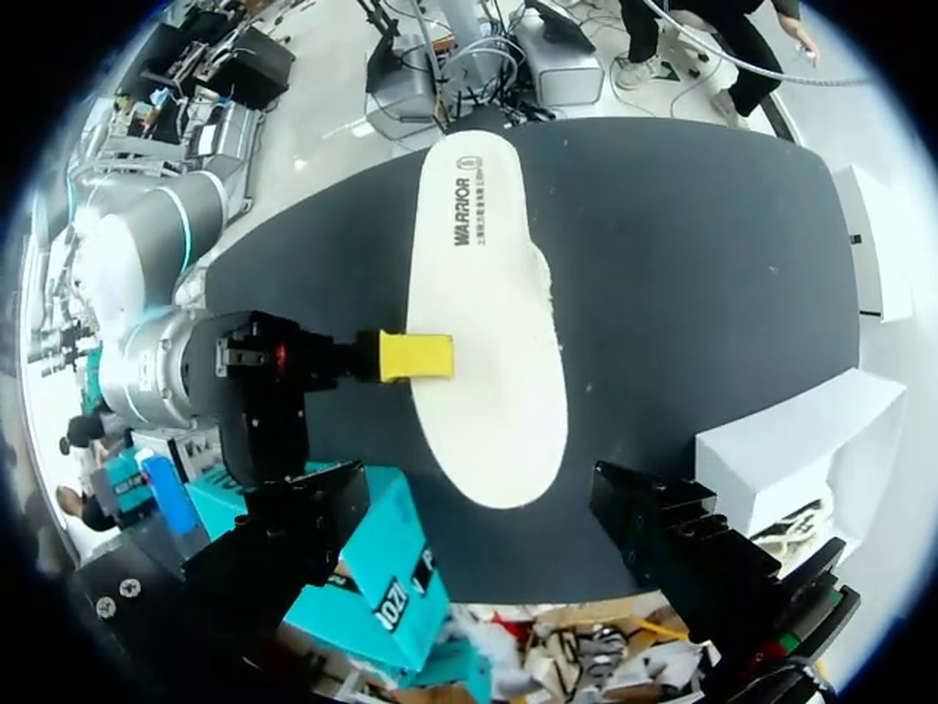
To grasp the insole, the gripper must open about 8.2 centimetres.
